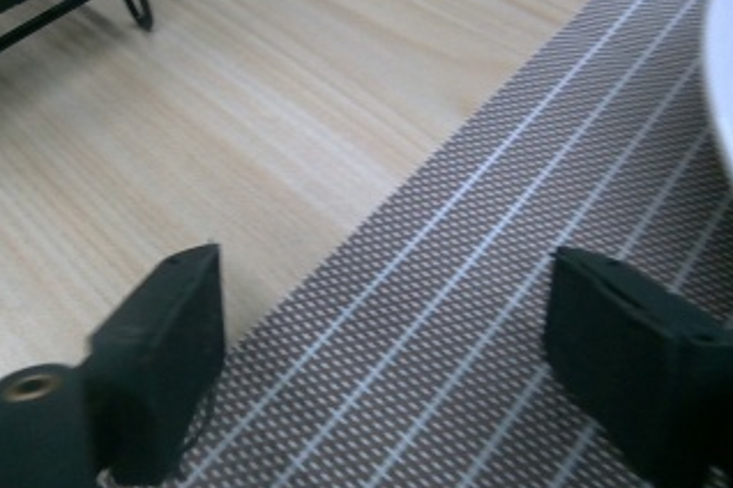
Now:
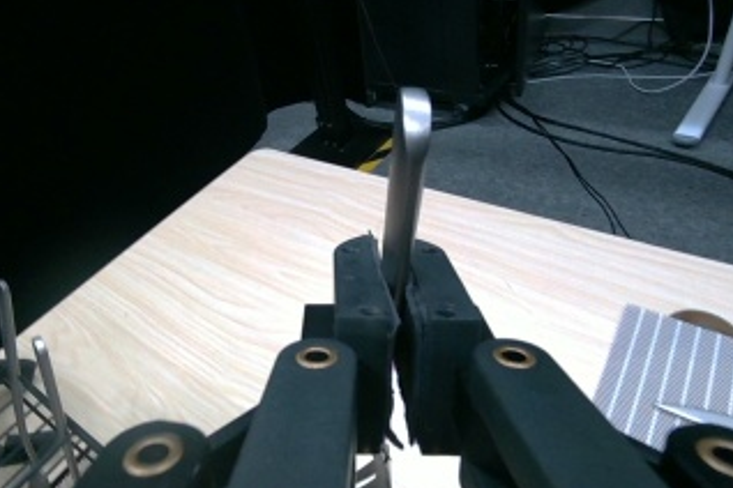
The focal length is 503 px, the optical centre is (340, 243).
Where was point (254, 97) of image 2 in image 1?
out of view
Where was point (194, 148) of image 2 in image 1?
out of view
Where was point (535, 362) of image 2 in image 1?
on the gripper
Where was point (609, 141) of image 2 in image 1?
out of view
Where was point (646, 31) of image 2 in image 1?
out of view
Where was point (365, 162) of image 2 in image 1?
out of view
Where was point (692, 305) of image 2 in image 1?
out of view
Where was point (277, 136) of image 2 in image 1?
out of view
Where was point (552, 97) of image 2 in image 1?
out of view
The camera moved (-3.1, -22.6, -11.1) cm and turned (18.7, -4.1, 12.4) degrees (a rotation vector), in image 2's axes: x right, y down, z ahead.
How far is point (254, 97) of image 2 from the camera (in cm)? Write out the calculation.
In image 1: out of view, so can't triangulate
Depth by eye: about 148.6 cm
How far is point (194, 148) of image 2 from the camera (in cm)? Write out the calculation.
In image 1: out of view, so can't triangulate
Depth by eye: about 136.6 cm
